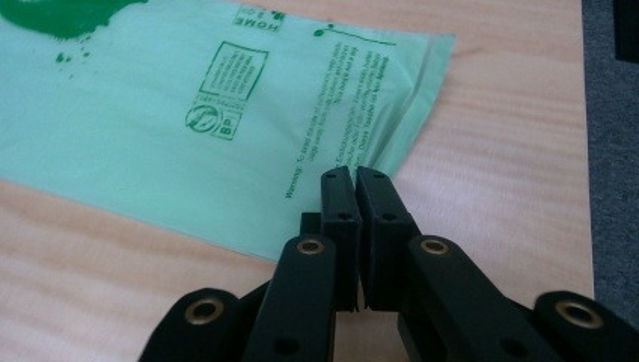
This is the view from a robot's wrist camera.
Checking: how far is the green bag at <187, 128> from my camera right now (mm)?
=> 146 mm.
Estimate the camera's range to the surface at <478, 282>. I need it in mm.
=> 60 mm.
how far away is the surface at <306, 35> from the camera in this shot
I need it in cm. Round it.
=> 16 cm.
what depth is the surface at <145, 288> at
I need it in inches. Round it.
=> 5 in.
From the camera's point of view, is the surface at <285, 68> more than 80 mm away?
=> Yes.
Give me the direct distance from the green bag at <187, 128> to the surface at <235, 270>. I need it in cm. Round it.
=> 7 cm.
